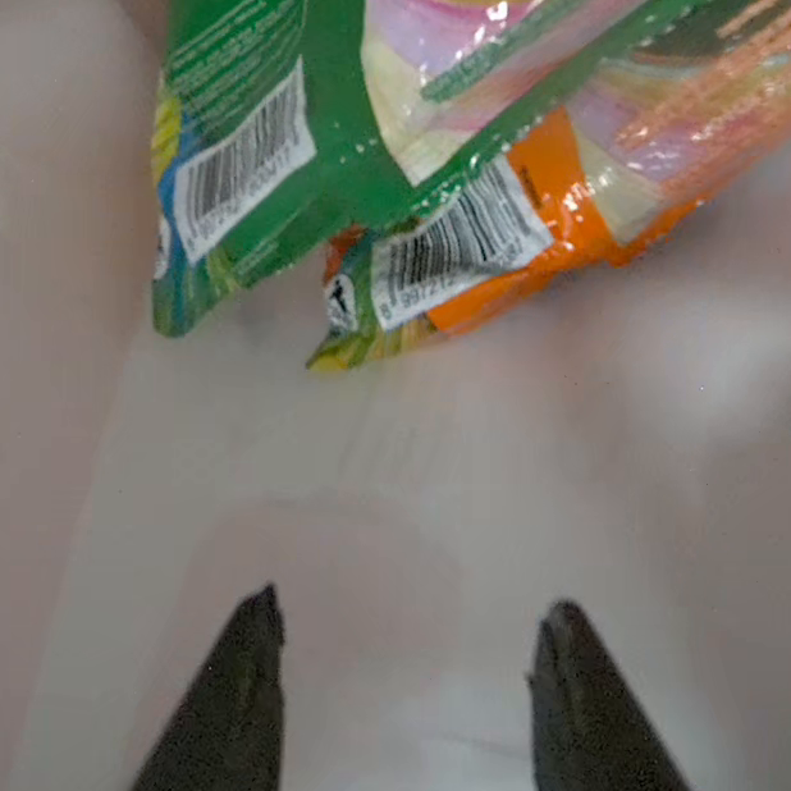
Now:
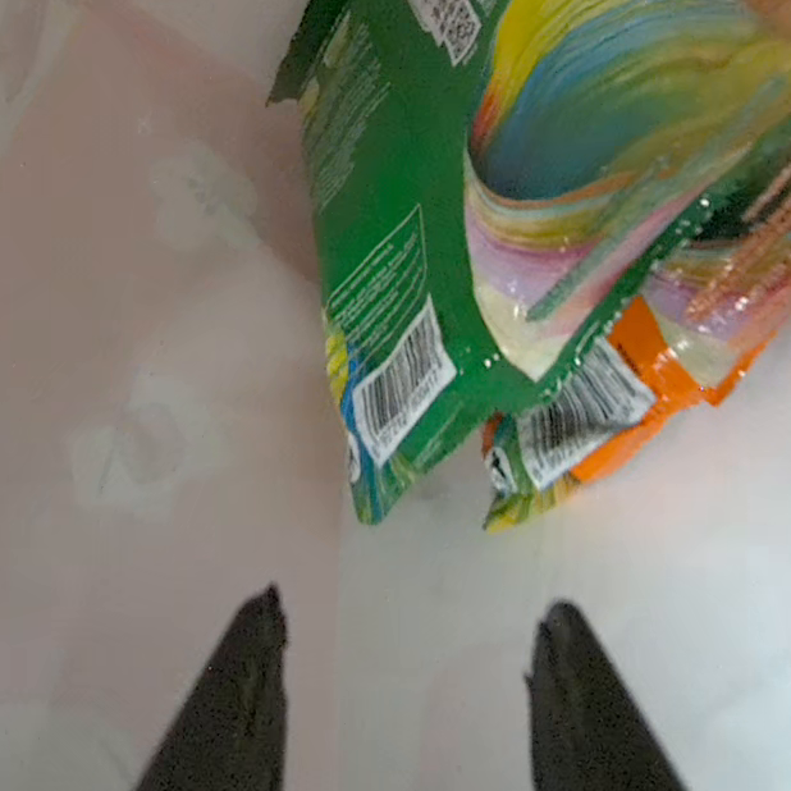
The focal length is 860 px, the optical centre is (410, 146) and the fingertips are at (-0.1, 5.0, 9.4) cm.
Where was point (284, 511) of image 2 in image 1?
[63, 299]
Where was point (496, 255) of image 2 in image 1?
[401, 6]
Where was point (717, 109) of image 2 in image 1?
out of view
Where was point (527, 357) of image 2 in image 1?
[412, 150]
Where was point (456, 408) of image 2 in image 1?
[304, 202]
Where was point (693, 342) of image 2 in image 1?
[617, 179]
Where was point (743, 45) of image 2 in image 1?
out of view
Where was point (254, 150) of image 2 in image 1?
out of view
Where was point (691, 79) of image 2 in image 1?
out of view
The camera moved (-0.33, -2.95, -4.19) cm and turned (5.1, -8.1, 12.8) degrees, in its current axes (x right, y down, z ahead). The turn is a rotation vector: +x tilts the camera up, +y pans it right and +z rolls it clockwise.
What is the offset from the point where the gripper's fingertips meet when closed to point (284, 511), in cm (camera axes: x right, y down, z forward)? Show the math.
In image 1: (63, 299)
Lens distortion: small, but non-square pixels can throw off triangulation
Depth by eye ≈ 21.8 cm
Right of the camera ≈ -3.2 cm
Down from the camera ≈ 8.7 cm
From the fingertips = (right, down, depth) - fingertips = (-3.2, 8.7, 21.8) - (-0.1, 5.0, 9.4) = (-3.1, 3.7, 12.4) cm
If I closed now, would that point be between the fingertips? no
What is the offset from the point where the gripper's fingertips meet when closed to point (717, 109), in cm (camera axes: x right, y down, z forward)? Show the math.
In image 1: out of view, so can't triangulate
Depth by eye ≈ 14.6 cm
Right of the camera = (x - centre x) × depth / focal length = (717 - 410) × 14.6 / 860 = 5.2 cm
Down from the camera = (y - centre y) × depth / focal length = (109 - 146) × 14.6 / 860 = -0.6 cm
From the fingertips = (right, down, depth) - fingertips = (5.2, -0.6, 14.6) - (-0.1, 5.0, 9.4) = (5.3, -5.6, 5.2) cm
If I closed now, would that point be between the fingertips? no
